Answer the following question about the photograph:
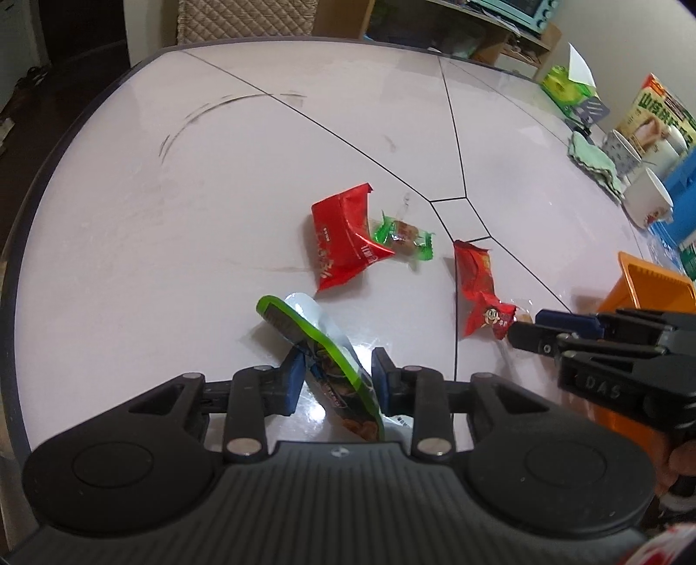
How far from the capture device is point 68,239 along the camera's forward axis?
17.7cm

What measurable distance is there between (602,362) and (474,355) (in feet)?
0.32

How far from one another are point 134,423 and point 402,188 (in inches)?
9.95

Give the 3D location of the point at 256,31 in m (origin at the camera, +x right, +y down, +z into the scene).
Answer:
(-0.260, -0.757, 0.777)

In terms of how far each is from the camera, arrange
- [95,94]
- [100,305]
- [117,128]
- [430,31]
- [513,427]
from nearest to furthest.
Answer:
[513,427], [100,305], [117,128], [430,31], [95,94]

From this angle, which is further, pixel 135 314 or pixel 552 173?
pixel 552 173

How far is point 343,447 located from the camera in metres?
0.06

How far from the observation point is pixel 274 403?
0.10 m

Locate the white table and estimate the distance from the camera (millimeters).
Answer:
[174, 217], 205 millimeters

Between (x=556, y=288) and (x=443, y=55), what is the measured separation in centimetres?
48.6

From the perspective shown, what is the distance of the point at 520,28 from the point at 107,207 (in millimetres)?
1484

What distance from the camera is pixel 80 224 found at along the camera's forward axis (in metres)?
0.18

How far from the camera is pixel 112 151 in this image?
22.2cm

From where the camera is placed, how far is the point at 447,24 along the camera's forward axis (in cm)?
103.8

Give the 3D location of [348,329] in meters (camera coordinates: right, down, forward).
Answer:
(0.005, 0.033, 0.195)

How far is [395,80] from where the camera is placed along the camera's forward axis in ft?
1.22

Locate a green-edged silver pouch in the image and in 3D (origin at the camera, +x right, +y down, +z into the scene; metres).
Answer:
(322, 343), at (-0.008, 0.030, 0.138)

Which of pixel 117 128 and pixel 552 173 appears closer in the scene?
pixel 117 128

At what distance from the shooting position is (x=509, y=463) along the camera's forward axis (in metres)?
0.05
